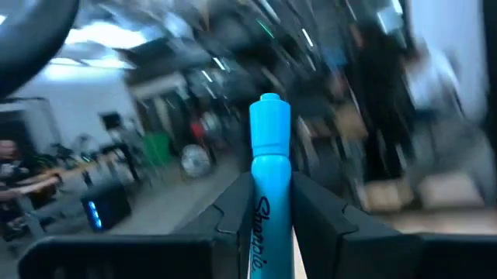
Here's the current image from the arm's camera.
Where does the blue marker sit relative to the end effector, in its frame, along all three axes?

left: 4 millimetres, up: 10 millimetres and back: 12 millimetres

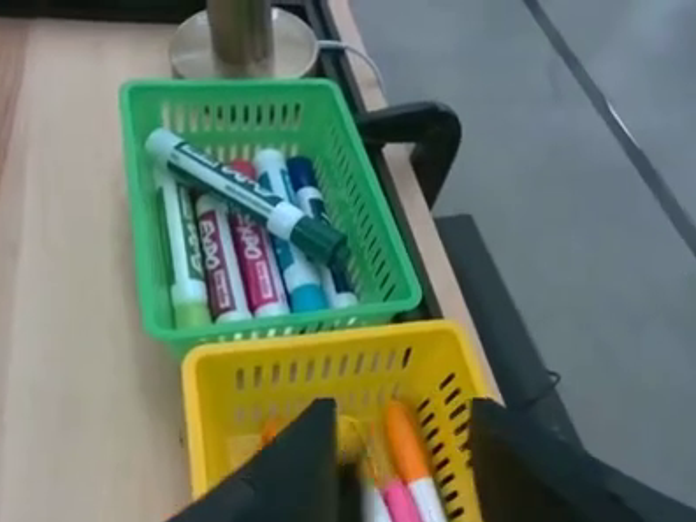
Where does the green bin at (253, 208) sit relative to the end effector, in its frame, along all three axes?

left: 57 millimetres, up: 9 millimetres and forward: 186 millimetres

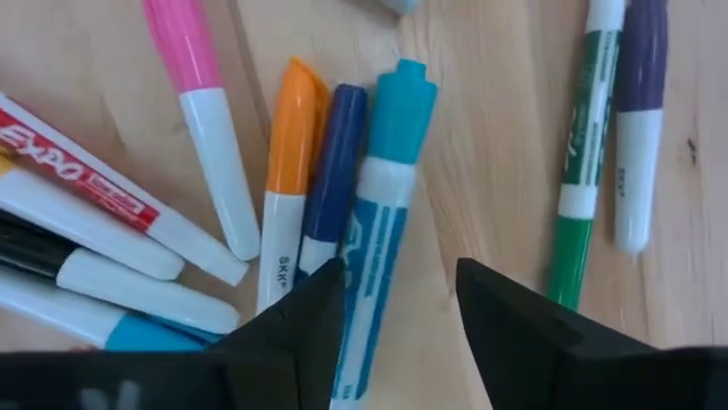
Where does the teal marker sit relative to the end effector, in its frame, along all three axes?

left: 6 millimetres, up: 12 millimetres and forward: 4 millimetres

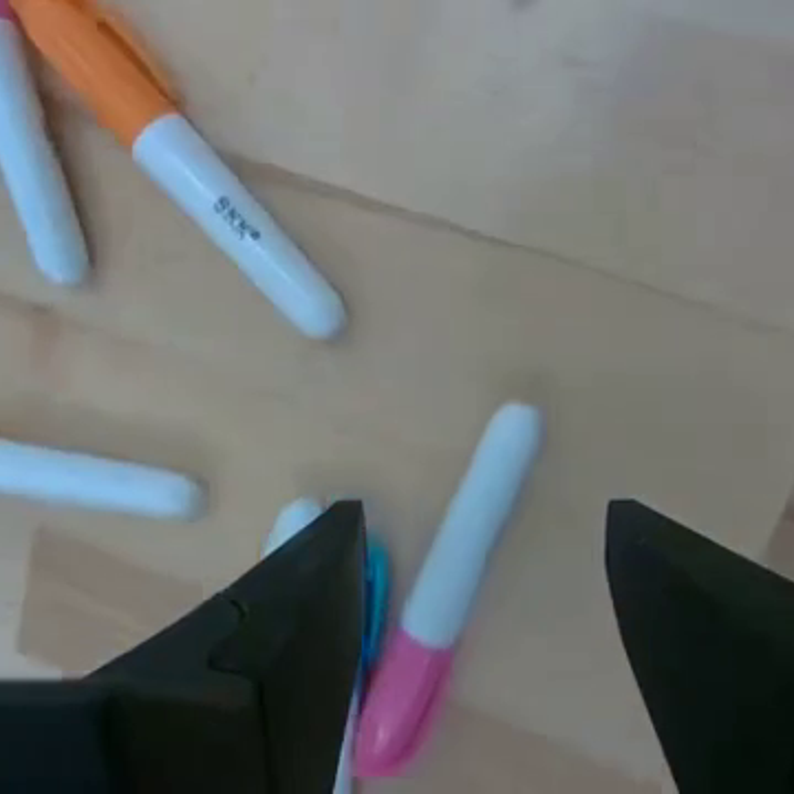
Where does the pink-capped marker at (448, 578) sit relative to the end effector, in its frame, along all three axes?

left: 4 millimetres, down: 27 millimetres and forward: 24 millimetres

